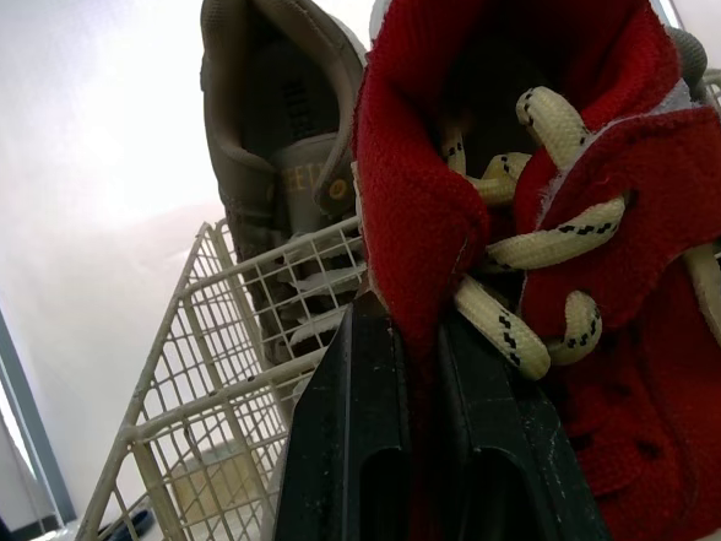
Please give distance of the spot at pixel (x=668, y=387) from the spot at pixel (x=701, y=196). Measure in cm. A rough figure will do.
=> 3 cm.
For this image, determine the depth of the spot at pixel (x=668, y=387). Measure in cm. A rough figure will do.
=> 8 cm.
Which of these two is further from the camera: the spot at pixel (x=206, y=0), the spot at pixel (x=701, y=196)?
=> The spot at pixel (x=206, y=0).
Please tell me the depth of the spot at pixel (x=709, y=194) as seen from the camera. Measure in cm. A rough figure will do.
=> 7 cm.
